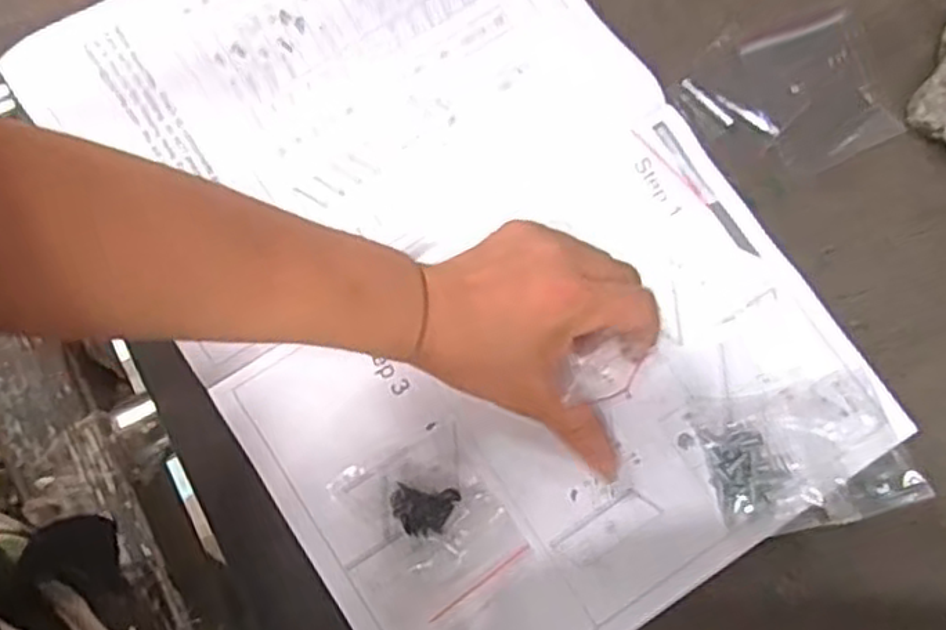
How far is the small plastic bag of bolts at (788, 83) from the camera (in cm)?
46.4
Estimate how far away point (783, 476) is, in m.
0.400
